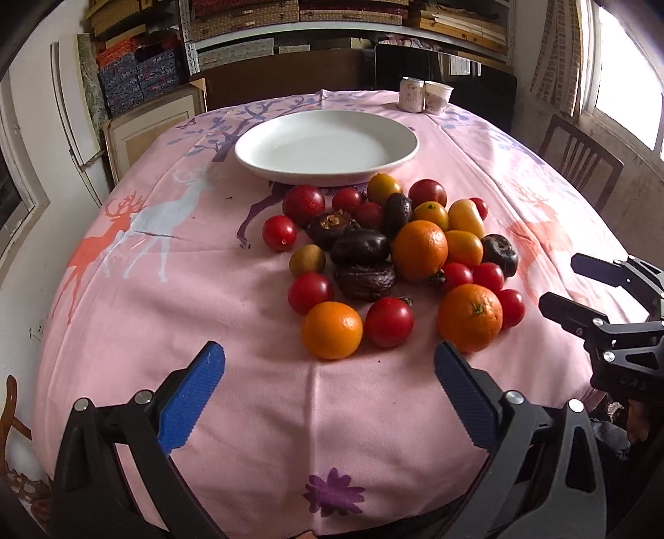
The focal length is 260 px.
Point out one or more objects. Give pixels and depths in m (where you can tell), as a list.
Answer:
- empty white plate [249,154]
- wooden chair [581,162]
- paper cup [438,98]: 0.479 m
- can [411,95]: 0.491 m

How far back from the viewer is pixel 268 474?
4.07 inches

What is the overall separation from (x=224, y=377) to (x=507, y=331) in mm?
205

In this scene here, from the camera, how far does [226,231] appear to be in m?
0.246

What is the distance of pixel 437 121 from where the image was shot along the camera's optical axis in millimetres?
475

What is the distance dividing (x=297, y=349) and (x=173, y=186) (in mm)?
311

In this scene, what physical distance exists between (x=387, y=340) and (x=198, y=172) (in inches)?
14.06

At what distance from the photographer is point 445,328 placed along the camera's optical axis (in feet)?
0.480

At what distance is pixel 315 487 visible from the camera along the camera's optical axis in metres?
0.095

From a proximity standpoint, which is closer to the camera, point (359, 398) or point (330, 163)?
point (359, 398)

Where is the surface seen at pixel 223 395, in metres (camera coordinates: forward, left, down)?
(0.138, 0.066, 0.077)

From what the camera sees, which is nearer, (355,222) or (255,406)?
(255,406)

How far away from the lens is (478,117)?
505 millimetres

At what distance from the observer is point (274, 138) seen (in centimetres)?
36.9

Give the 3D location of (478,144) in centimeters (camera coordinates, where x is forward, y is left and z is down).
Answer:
(39.5, -29.7, -25.6)

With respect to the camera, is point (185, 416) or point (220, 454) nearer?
point (185, 416)

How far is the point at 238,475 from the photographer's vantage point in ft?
0.334

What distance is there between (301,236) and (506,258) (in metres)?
0.190
